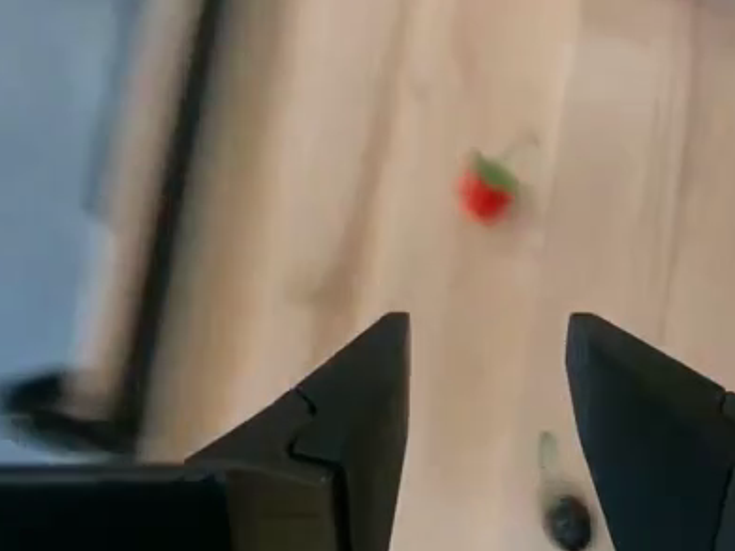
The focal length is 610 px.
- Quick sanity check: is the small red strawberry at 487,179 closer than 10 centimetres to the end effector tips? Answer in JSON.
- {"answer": false}
